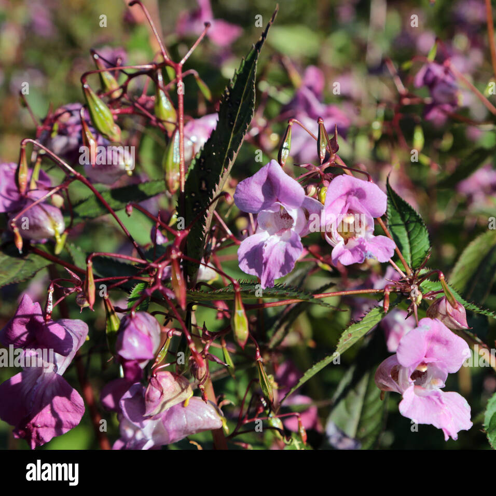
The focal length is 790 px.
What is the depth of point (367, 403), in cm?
29.6
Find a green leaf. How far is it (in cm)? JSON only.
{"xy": [219, 154], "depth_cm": 23.0}
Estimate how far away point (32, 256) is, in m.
0.272
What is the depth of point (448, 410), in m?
0.225
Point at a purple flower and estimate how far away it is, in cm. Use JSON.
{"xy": [273, 222], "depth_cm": 23.4}
